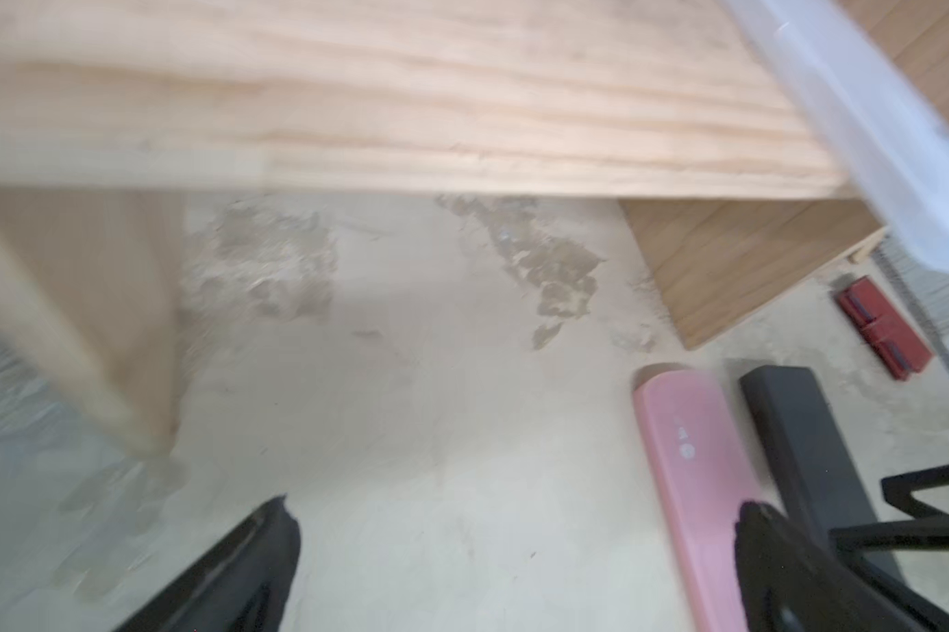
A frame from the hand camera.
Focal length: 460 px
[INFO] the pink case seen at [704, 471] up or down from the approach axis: down
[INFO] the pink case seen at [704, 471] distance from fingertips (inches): 11.1
